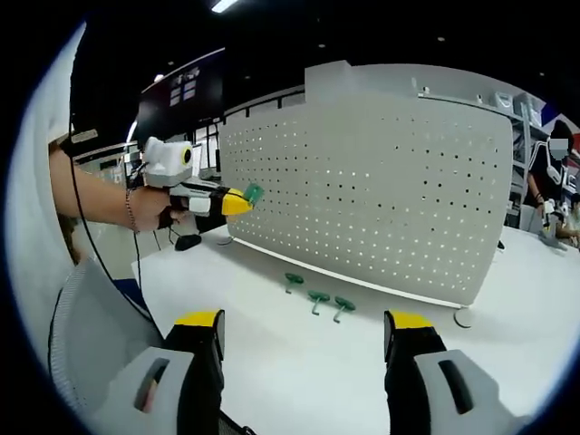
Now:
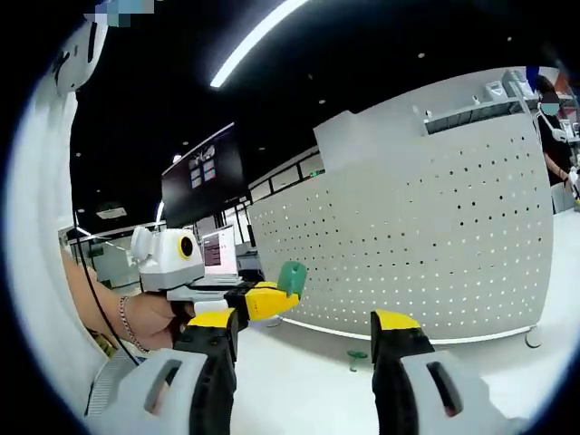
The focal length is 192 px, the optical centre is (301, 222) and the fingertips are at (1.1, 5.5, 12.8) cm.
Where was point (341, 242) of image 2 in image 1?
[307, 181]
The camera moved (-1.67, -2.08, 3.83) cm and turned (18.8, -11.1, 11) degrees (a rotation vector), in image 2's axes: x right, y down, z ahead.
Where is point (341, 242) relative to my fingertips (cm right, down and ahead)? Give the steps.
In image 1: (307, 181)
Lens distortion: small
Corrected for the turn = (307, 181) rotated by (-18.8, 11.1, -11) degrees = (343, 240)
Disparity in x = 343 - 341 = 2 px, too small to triangulate
Estimated depth: about 37.1 cm
Right of the camera = (x - centre x) * depth / focal length = (341 - 301) * 37.1 / 192 = 7.7 cm
Down from the camera = (y - centre y) * depth / focal length = (242 - 222) * 37.1 / 192 = 3.9 cm
From the fingertips = (right, down, depth) - fingertips = (7.7, 3.9, 37.1) - (1.1, 5.5, 12.8) = (6.6, -1.6, 24.3) cm
Would the fingertips close on that exact spot? no
